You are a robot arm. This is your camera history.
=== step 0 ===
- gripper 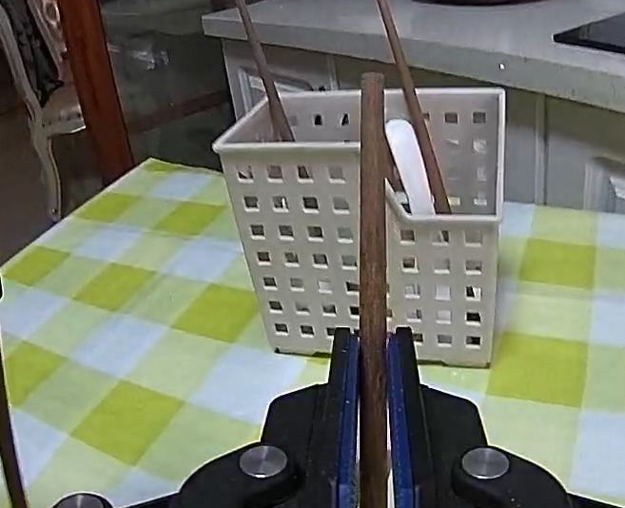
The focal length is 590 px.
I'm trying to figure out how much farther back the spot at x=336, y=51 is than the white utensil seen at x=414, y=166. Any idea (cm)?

49.7

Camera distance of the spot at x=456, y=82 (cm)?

69.4

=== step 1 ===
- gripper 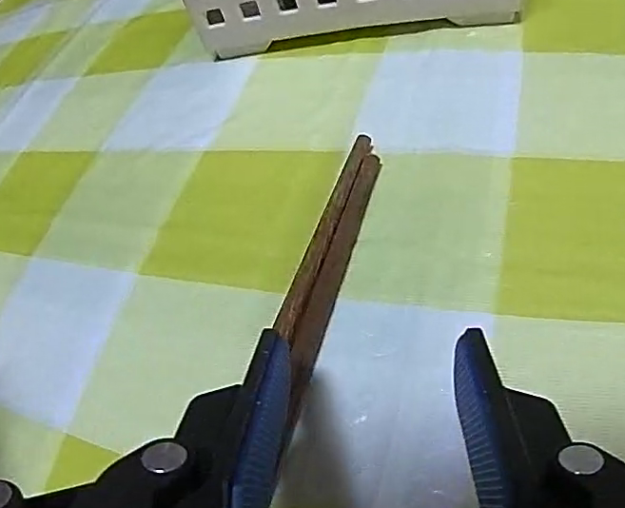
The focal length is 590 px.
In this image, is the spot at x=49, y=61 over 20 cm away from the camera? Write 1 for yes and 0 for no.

1

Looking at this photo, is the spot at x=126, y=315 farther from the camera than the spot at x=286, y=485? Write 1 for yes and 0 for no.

1

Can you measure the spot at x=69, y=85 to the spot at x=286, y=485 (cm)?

25.2

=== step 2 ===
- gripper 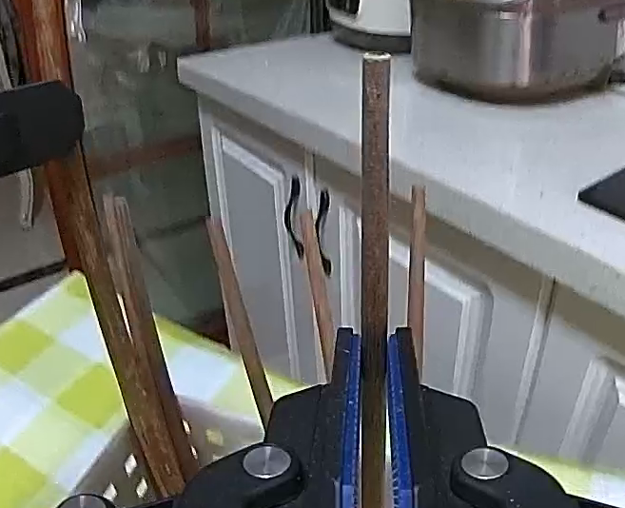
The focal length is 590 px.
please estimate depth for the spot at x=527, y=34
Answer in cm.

67.2

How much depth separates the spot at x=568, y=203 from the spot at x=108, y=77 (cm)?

60.3

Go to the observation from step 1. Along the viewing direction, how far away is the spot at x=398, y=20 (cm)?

22.7

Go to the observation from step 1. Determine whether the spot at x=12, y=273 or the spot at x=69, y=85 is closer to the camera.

spot at x=12, y=273

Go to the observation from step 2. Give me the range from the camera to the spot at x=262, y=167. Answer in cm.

90.7

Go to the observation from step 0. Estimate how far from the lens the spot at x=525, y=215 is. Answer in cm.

47.9

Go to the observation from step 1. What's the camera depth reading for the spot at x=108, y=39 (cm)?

31.5

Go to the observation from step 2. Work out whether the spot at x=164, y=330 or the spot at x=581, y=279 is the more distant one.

spot at x=164, y=330

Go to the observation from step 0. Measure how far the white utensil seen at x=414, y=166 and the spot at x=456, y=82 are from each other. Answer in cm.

41.5

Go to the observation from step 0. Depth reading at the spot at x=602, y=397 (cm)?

30.1

